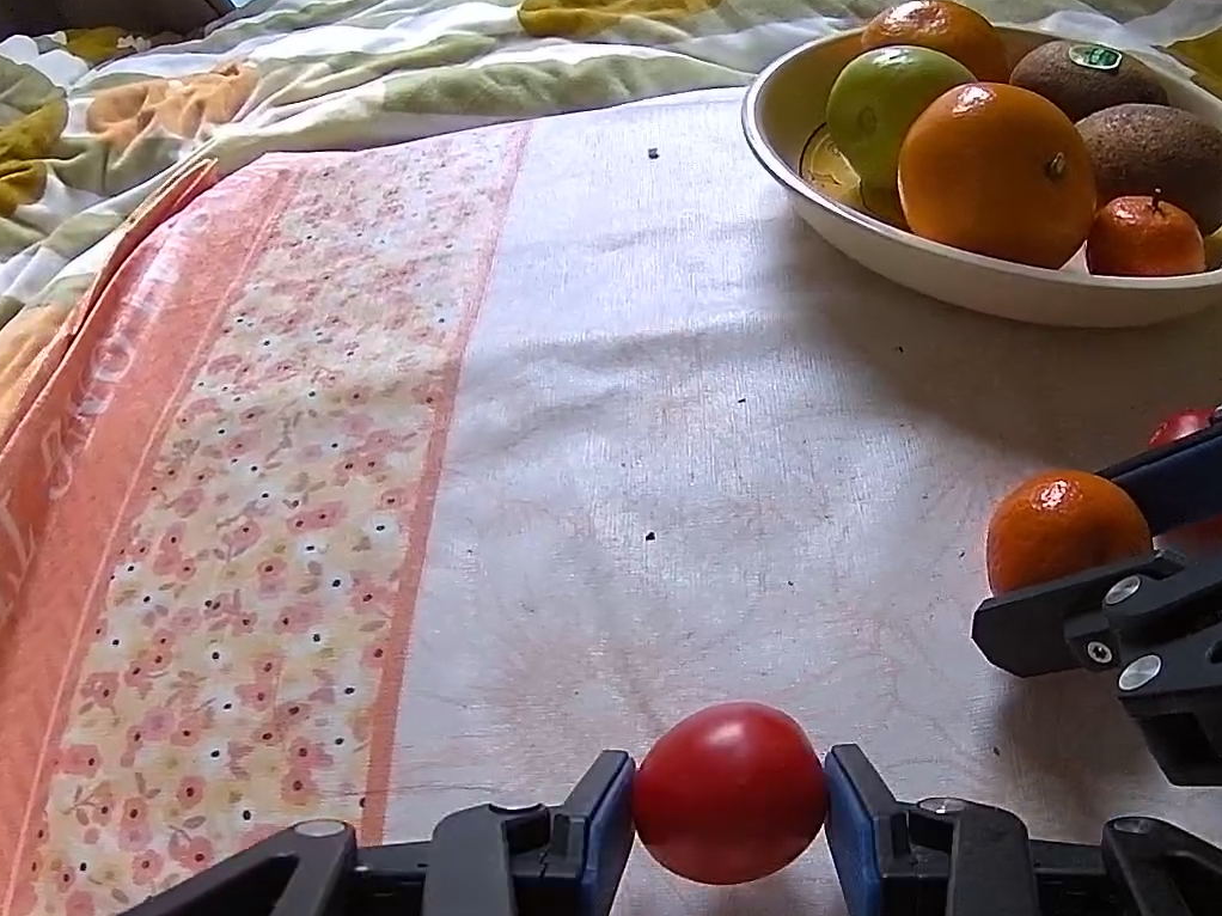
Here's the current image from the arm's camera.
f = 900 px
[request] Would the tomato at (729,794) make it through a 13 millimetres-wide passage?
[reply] no
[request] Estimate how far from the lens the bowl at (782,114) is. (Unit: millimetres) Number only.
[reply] 296
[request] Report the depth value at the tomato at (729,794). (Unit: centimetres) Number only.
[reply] 13.5
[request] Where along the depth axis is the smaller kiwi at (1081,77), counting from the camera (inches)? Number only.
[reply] 11.2
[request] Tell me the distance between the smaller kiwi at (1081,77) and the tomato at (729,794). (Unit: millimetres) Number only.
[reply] 299
